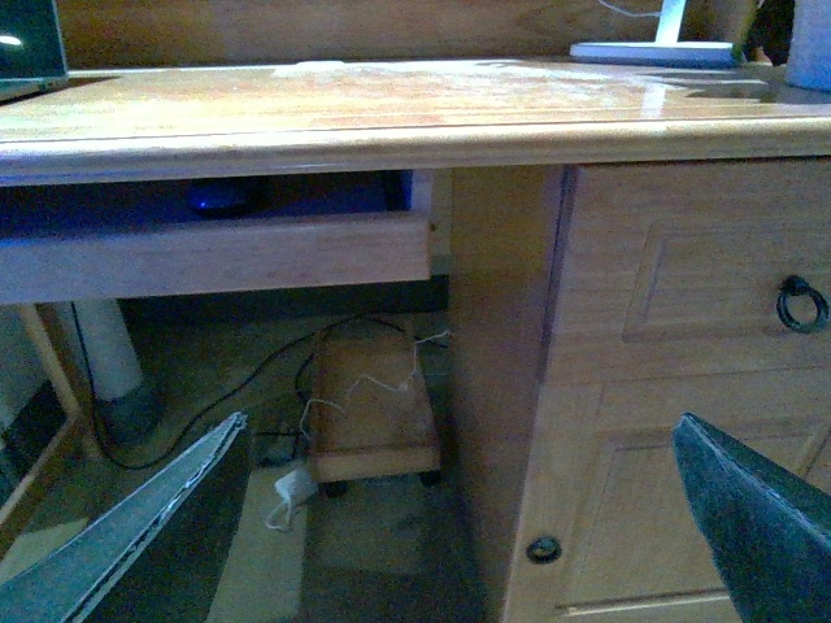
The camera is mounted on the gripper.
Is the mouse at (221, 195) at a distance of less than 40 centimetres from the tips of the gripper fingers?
Yes.
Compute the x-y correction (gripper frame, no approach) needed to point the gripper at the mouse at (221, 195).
Left 13.8 centimetres, then down 3.1 centimetres.
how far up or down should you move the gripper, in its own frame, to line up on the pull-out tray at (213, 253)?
Down 6.3 centimetres.
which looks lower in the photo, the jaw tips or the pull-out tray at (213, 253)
The jaw tips.
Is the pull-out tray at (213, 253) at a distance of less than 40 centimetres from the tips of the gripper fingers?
Yes.
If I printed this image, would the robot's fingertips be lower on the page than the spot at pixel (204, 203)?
Yes.
